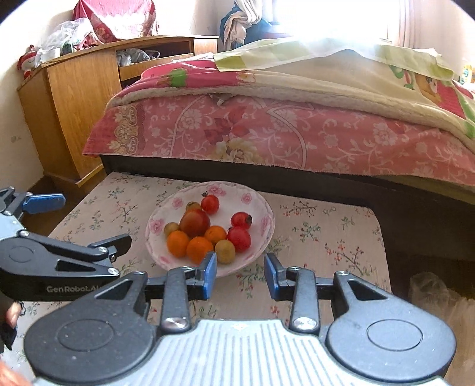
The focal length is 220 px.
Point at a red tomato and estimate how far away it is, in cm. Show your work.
Pixel: (238, 235)
Edges: (231, 227), (247, 248)
Size in the image = √((247 − 231)² + (248 − 227)²) = 26 px
True size ≈ 3.5 cm
Distance = focal length × true size ÷ size in the image = 220 × 3.5 ÷ 26 = 29.6 cm
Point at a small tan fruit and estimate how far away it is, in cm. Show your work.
Pixel: (225, 249)
Edges: (225, 239), (225, 263)
Size in the image = 263 − 239 = 24 px
True size ≈ 3.0 cm
Distance = focal length × true size ÷ size in the image = 220 × 3.0 ÷ 24 = 27.5 cm
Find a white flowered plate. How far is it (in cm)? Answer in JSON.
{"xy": [236, 197], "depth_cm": 35.6}
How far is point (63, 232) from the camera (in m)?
0.331
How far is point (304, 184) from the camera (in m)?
0.358
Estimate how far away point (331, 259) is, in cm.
27.2
